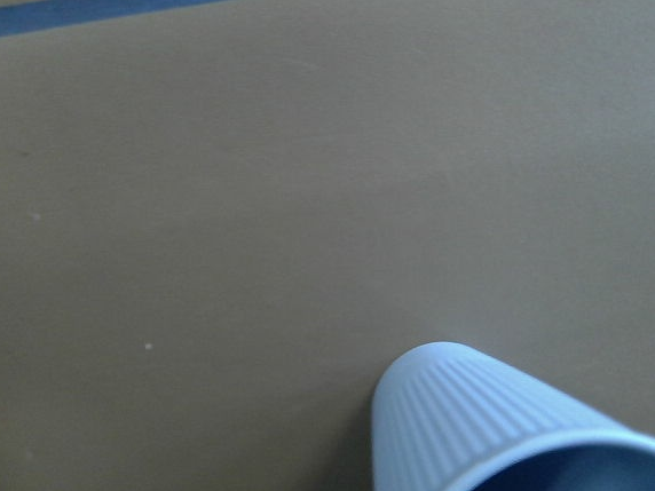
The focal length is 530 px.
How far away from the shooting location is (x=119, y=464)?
21.0 centimetres

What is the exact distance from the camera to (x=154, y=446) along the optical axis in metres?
0.211

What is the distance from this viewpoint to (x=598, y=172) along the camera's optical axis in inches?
8.44

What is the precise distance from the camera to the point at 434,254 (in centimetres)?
21.2

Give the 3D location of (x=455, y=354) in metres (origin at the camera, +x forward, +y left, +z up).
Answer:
(0.198, -0.048, -0.041)

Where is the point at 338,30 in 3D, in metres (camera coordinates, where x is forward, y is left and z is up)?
(0.201, -0.004, 0.080)

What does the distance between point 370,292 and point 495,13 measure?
118 millimetres

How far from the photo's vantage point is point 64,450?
0.208 m

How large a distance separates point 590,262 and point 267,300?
13.3 cm

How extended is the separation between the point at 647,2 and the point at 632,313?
12.5cm

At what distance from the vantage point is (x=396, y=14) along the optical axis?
202 millimetres

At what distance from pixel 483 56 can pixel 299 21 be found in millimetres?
72

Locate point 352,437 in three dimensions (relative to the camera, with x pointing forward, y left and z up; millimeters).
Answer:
(217, -10, -79)

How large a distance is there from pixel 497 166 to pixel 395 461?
0.121 m

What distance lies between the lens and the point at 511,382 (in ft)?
0.585

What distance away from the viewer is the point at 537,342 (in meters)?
0.219

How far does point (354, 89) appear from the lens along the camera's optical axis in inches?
8.02

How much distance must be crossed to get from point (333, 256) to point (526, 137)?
0.090 meters
